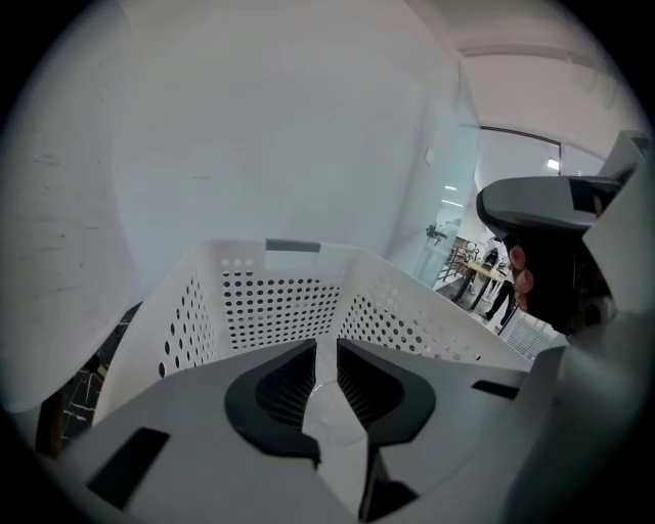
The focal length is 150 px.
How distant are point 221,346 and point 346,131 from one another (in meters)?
0.705

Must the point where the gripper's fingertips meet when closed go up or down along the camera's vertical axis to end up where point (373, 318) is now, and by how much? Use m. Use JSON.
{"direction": "down", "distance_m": 0.025}

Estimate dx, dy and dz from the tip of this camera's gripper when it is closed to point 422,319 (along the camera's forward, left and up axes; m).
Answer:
(0.045, -0.103, -0.012)

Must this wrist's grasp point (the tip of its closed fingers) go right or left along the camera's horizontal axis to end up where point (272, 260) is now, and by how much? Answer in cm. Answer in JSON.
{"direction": "left", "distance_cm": 8.1}

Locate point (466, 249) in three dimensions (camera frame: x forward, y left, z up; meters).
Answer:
(2.686, -3.080, 0.309)

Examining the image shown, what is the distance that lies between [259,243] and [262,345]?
0.196m

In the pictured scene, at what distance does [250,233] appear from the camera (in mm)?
456

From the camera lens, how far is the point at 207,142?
0.282 m

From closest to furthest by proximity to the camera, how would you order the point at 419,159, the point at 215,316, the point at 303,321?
the point at 215,316
the point at 303,321
the point at 419,159

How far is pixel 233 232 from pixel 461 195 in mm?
1712

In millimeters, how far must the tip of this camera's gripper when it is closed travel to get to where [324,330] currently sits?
226

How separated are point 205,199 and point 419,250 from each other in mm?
1138

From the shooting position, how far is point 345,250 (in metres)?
0.251

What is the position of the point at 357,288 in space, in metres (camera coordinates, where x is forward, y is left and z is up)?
(0.268, -0.057, -0.044)

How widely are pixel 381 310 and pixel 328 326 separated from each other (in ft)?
0.530

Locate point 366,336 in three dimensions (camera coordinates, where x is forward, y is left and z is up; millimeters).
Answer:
(210, -61, -107)

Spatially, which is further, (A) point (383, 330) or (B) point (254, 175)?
(B) point (254, 175)

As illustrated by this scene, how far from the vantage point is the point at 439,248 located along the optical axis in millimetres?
1001

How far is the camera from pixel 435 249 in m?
0.957

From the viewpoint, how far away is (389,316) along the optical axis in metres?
0.183

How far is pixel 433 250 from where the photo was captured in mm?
946

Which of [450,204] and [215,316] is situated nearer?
[215,316]

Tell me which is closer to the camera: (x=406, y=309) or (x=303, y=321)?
(x=406, y=309)

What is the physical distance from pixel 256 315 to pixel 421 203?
3.653 ft

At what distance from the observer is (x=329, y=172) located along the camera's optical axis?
501mm

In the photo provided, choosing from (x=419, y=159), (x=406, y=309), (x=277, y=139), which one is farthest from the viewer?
(x=419, y=159)

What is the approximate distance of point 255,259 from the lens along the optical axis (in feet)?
0.640
